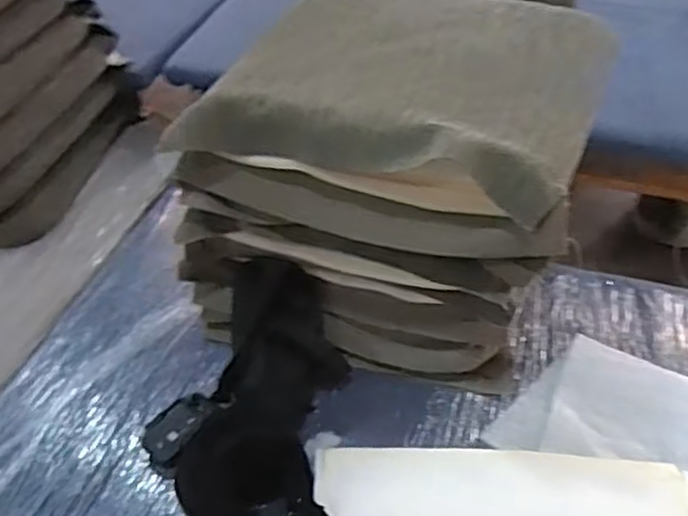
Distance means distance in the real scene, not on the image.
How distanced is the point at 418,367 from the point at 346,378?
10.7 centimetres

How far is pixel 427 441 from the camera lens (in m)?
0.917

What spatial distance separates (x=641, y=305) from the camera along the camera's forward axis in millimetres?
1064

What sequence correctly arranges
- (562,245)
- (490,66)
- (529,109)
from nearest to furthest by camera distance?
(562,245), (529,109), (490,66)

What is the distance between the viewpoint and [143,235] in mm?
1300

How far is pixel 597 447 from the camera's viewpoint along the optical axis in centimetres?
86.5

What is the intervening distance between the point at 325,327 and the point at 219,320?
0.173m

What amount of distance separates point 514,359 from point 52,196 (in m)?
0.873

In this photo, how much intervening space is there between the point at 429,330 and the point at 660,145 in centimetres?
60.4

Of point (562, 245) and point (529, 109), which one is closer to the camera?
point (562, 245)

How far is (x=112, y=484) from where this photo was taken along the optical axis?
2.982 feet

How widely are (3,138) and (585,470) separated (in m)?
1.038

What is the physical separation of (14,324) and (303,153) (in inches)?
25.00

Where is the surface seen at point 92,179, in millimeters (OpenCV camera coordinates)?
(-468, -137, 1434)

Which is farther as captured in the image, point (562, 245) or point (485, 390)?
point (485, 390)

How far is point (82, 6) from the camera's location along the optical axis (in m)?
1.335

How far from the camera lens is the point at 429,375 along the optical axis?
99.4 cm

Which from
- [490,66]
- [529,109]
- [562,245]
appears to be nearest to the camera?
[562,245]

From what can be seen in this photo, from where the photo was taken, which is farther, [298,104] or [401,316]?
[401,316]

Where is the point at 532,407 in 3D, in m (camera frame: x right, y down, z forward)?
(0.265, 0.210, 0.940)

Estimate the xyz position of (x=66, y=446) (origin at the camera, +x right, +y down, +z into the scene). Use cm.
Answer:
(-36.7, 25.6, 94.9)

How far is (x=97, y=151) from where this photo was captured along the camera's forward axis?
4.868 feet

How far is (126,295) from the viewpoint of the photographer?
116.7 cm
